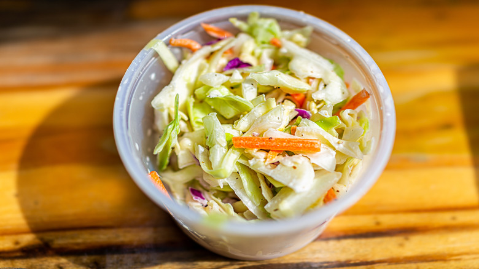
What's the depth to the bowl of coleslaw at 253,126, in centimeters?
15.0 centimeters

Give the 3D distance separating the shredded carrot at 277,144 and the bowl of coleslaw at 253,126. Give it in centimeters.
1.0 centimeters

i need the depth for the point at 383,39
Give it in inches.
8.2 inches

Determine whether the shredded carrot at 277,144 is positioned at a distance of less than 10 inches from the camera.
yes

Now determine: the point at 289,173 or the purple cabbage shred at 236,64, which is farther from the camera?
the purple cabbage shred at 236,64

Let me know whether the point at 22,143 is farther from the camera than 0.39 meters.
no

